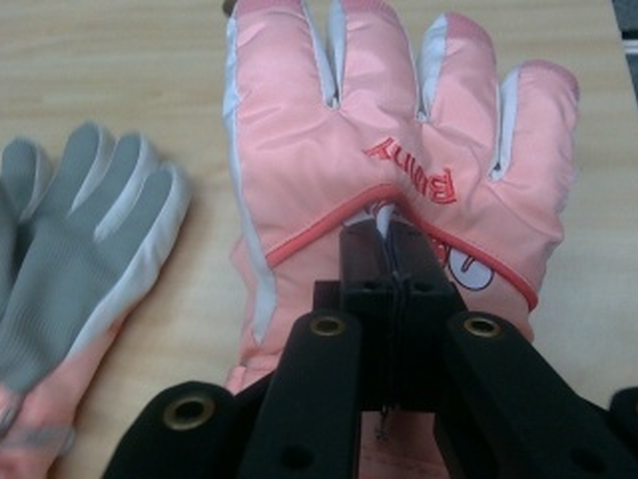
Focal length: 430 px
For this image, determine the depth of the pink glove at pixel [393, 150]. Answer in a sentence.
The depth is 115 mm.
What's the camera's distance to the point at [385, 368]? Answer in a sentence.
The depth is 80 mm.
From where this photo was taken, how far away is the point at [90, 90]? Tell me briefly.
Estimated at 320 mm.
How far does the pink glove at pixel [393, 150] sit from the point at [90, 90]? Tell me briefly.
Around 289 mm, point to point.
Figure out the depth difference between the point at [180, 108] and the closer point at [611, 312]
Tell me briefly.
115 mm farther.
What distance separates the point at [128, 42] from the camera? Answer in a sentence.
Its depth is about 342 mm.
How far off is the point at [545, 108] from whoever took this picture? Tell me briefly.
Close to 138 mm.
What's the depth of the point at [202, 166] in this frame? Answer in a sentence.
Its depth is about 261 mm.
